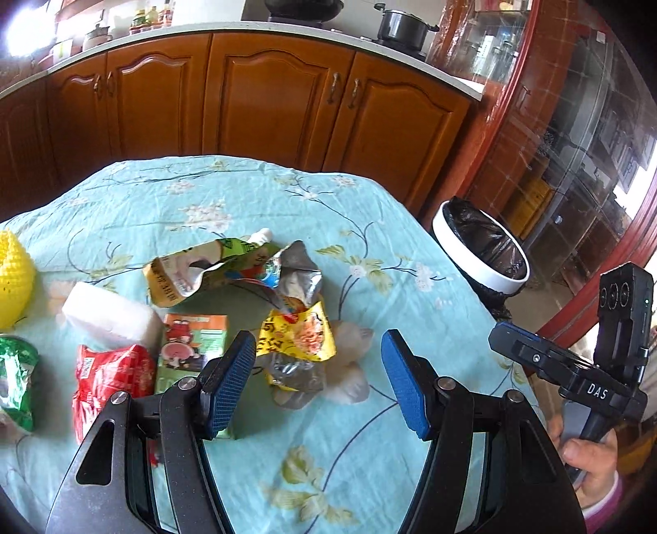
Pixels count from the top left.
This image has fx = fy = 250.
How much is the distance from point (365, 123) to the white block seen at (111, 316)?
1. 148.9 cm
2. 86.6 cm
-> 2. 86.6 cm
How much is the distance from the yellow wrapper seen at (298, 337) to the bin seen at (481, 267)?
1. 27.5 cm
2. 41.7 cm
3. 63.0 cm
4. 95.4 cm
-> 1. 27.5 cm
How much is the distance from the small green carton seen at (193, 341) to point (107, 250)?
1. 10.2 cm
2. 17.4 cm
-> 2. 17.4 cm
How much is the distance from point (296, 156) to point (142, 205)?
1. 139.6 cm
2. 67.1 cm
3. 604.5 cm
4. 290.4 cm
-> 2. 67.1 cm
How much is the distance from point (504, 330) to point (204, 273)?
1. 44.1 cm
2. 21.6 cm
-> 2. 21.6 cm
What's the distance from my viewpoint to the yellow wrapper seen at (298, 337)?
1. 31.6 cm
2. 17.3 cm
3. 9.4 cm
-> 2. 17.3 cm
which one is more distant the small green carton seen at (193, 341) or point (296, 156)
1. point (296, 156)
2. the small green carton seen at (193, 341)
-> 1. point (296, 156)
